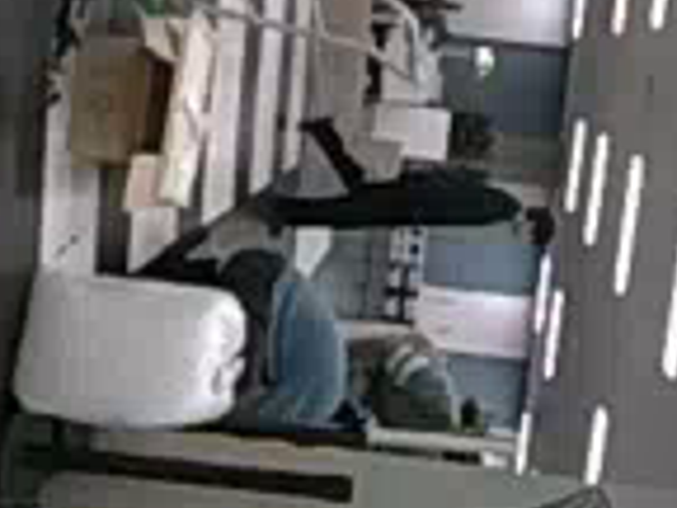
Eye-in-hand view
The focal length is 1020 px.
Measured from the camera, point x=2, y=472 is 8.8 feet away.
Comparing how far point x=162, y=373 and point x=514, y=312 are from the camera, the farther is point x=514, y=312.
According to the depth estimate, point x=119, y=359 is 8.7 feet from the camera.
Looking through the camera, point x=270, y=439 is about 10.4 feet away.
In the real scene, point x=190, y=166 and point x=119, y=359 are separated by 2.9 feet, point to point.
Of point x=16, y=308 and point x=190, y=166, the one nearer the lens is point x=16, y=308.
